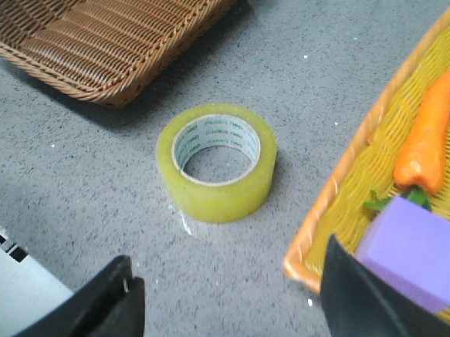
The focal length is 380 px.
Prompt: If this photo were printed on thin paper, held up to a light and viewed from the back, on which side would the carrot be: left or right?
Response: left

Prompt: Someone told to hand over the right one of the tape and the carrot, as seen in this photo, gives the tape. Was that wrong?
Response: yes

Prompt: Looking through the camera, which side of the tape does the purple sponge not sit on, left or right?
Response: left

Prompt: In image coordinates where y increases downward, which object has the smaller y value: the purple sponge or the tape?
Response: the tape

